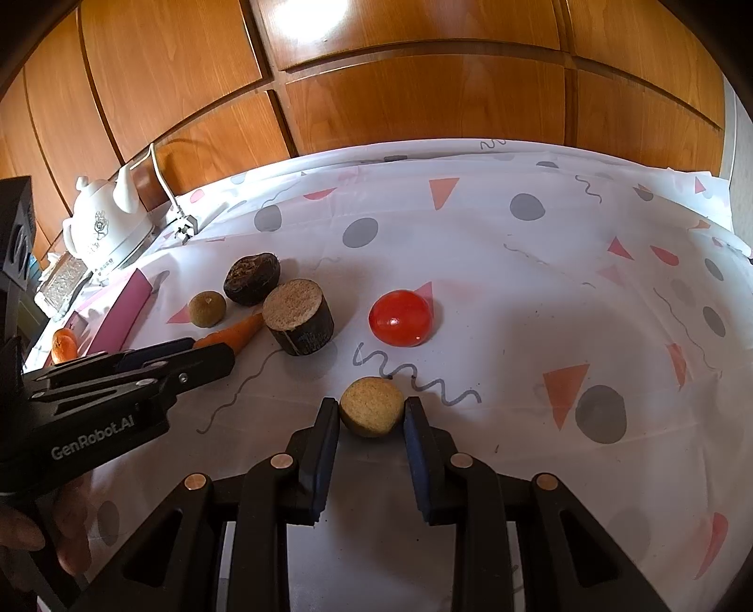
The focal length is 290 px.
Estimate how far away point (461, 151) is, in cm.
28.6
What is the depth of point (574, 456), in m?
0.09
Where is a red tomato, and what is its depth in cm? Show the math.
Position in the image: (401, 317)
Endpoints: (368, 318), (432, 318)
Apparent size = 432 - 368 = 64 px
Real size ≈ 3.1 cm
Distance from the camera = focal length × real size / apparent size = 290 × 3.1 / 64 = 14.0 cm
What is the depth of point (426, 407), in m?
0.12
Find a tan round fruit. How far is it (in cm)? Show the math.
Position in the image: (372, 402)
Endpoints: (349, 428), (393, 384)
Apparent size = √((393 - 349)² + (428 - 384)²) = 62 px
Real size ≈ 2.5 cm
Distance from the camera = focal length × real size / apparent size = 290 × 2.5 / 62 = 11.7 cm
